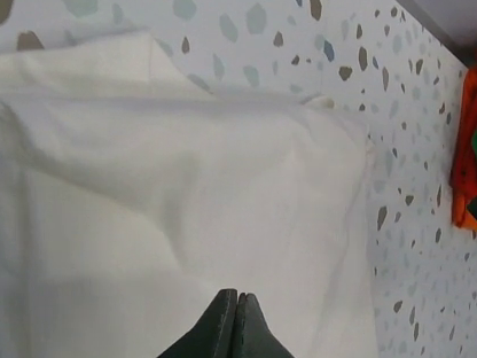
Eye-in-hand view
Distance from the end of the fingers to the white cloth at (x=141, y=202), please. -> 69 millimetres
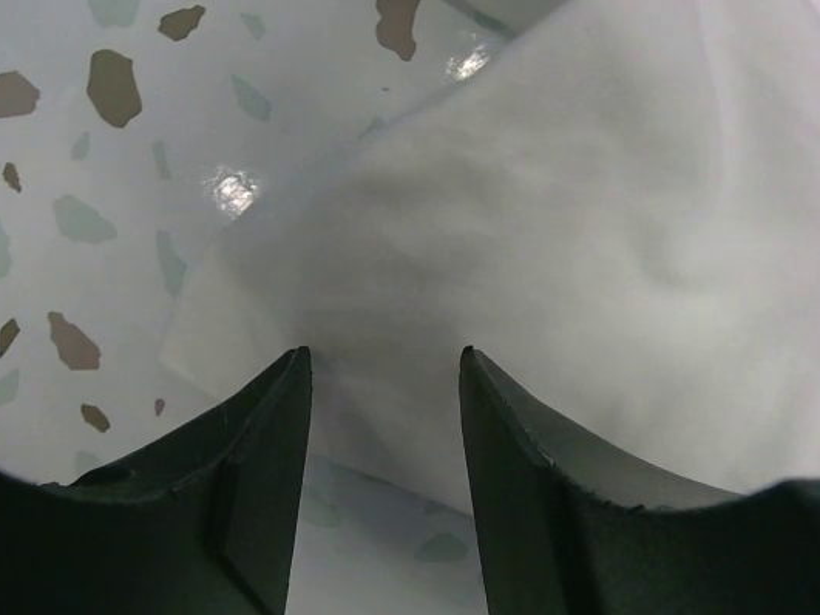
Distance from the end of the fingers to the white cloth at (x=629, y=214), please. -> 68 millimetres
